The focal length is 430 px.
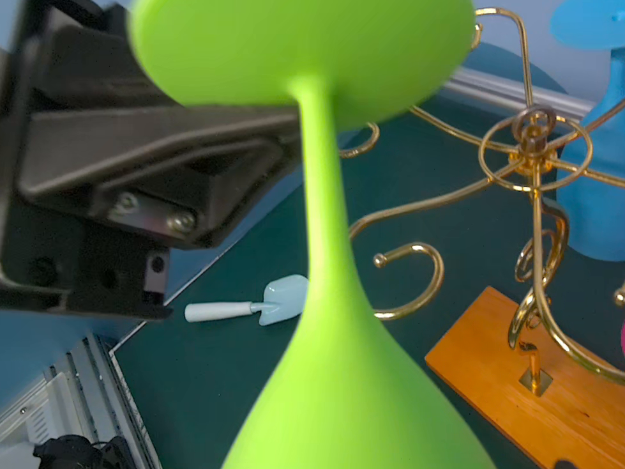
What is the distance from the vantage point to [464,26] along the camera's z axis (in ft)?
0.314

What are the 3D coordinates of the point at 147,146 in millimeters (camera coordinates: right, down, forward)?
(-44, -22, 124)

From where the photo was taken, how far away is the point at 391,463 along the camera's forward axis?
7.0cm

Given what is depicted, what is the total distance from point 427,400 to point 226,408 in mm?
553

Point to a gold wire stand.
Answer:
(534, 150)

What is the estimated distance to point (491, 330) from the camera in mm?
480

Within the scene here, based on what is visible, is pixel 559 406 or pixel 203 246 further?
pixel 559 406

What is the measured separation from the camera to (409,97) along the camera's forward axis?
0.380 feet

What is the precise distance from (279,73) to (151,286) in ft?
0.319

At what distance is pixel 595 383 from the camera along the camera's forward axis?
0.401m

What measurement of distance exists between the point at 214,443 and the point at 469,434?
544mm

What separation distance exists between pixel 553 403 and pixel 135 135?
447mm

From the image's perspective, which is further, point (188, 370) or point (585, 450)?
point (188, 370)

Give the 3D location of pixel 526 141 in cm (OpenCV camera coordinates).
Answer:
(11.4, -4.6, 21.7)

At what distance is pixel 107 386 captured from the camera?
691 millimetres

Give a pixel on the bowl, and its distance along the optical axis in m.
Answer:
(343,422), 0.074 m

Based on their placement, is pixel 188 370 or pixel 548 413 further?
pixel 188 370

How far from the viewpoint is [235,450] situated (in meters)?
0.083

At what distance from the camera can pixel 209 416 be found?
1.927 feet
